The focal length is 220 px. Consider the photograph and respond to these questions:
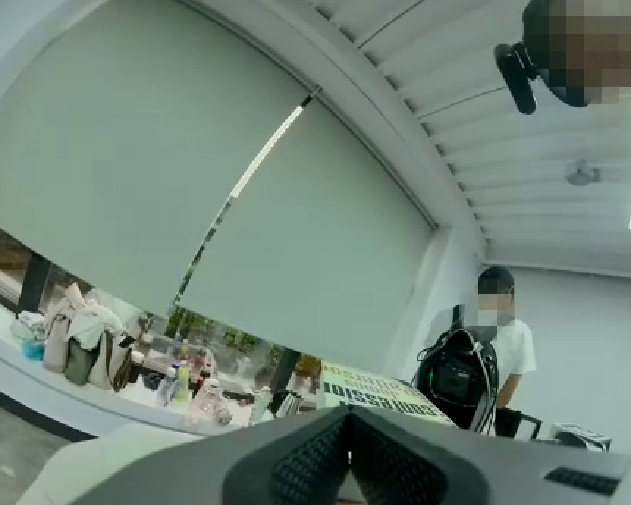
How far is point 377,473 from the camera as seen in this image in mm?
59

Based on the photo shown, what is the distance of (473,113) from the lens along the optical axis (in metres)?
1.034

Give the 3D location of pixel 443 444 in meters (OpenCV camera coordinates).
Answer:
(0.042, 0.064, 0.049)

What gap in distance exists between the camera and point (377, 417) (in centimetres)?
7.5

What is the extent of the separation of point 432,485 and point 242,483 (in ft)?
0.182

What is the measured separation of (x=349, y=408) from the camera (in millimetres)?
85

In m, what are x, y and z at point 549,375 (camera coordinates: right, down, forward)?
(1.869, 0.894, 0.998)

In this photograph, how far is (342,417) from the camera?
0.080m

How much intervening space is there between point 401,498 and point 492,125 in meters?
1.666

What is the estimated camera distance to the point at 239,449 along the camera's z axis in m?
0.055

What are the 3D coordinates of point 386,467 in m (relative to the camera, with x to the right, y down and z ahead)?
(0.025, 0.080, 0.056)

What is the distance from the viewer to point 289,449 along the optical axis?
56 mm

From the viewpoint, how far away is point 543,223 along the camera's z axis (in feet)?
3.850

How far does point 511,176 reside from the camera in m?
1.118

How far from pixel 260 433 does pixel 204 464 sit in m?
0.025
